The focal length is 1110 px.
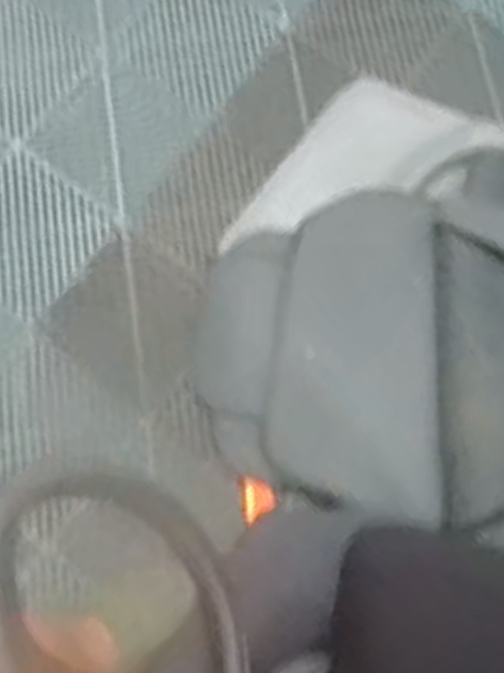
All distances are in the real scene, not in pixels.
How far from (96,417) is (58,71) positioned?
1.702 feet

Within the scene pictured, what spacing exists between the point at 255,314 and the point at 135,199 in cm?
24.3

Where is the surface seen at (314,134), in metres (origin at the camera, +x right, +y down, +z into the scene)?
(0.090, -0.288, 1.573)

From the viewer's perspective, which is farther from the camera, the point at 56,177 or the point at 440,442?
the point at 56,177

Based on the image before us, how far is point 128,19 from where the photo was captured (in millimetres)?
1631

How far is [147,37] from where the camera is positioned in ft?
5.348

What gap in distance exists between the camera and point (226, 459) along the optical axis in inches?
57.16

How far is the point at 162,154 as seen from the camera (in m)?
1.578

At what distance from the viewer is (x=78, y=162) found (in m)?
1.577

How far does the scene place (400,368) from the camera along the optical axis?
1.444 metres

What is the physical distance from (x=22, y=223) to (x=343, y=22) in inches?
22.55

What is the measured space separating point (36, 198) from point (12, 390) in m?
0.275

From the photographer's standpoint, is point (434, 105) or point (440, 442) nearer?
point (440, 442)

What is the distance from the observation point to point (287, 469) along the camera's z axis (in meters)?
1.435

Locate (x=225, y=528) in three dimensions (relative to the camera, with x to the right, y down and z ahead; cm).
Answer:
(-3.5, 23.2, 141.8)

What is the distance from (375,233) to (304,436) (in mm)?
288

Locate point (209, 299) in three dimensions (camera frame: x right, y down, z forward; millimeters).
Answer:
(-58, -51, 1519)

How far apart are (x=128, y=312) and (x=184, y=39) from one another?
435 millimetres

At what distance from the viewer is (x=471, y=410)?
55.92 inches

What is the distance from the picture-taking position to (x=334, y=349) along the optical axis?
1.467 m
